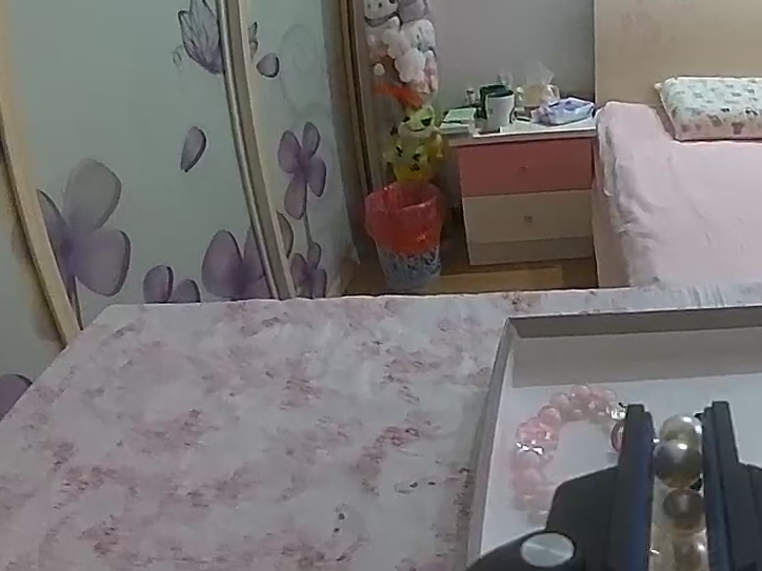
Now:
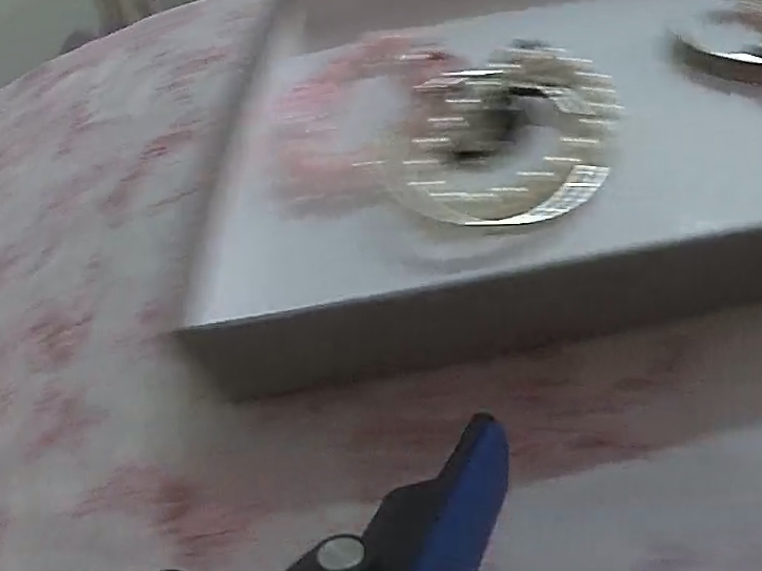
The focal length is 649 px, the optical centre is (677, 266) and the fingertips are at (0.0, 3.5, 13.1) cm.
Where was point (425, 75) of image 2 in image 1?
[617, 427]
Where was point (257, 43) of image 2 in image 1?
[493, 381]
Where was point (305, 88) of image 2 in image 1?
[531, 425]
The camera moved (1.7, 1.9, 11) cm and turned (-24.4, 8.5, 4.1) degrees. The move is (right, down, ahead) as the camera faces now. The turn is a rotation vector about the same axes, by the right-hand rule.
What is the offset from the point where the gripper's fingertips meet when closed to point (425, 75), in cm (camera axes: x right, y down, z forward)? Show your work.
Same point in image 1: (617, 427)
Lens distortion: too large to triangulate
Estimated depth ≈ 22.0 cm
Right of the camera ≈ -9.3 cm
Down from the camera ≈ -7.1 cm
Offset = (right, down, depth) - fingertips = (-9.3, -7.1, 22.0) - (0.0, 3.5, 13.1) = (-9.3, -10.6, 8.9) cm
Would closing now pinch that exact spot? no
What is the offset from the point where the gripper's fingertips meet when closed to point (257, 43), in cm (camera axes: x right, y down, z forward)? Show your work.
Same point in image 1: (493, 381)
Lens distortion: too large to triangulate
Estimated depth ≈ 20.6 cm
Right of the camera ≈ -16.7 cm
Down from the camera ≈ -8.9 cm
Offset = (right, down, depth) - fingertips = (-16.7, -8.9, 20.6) - (0.0, 3.5, 13.1) = (-16.7, -12.4, 7.5) cm
Would closing now pinch that exact spot? no
